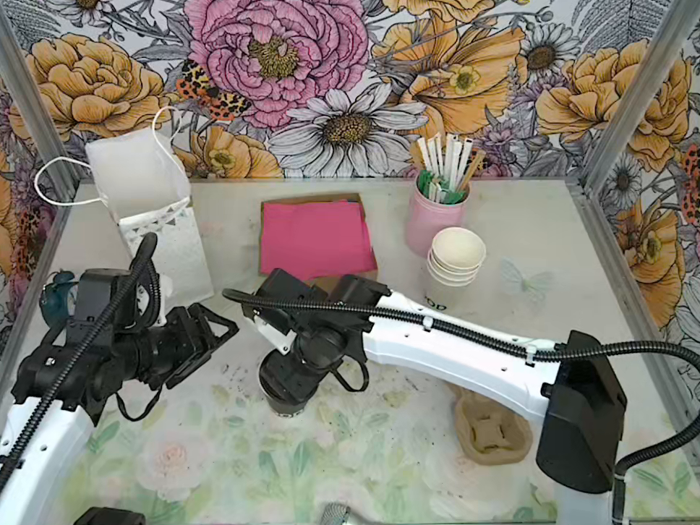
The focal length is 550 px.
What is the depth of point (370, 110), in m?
1.136
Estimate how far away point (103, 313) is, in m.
0.520
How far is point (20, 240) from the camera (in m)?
1.080
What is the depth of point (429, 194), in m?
0.978
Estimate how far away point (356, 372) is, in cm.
94.8
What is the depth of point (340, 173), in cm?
126.9
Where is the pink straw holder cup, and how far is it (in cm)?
(433, 208), 99.5 cm
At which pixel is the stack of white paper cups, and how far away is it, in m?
(455, 256), 0.950 m
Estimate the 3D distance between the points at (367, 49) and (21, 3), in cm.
61.5
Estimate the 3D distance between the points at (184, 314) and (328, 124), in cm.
61.8
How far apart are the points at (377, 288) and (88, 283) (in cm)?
30.2
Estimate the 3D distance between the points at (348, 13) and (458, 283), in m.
0.510
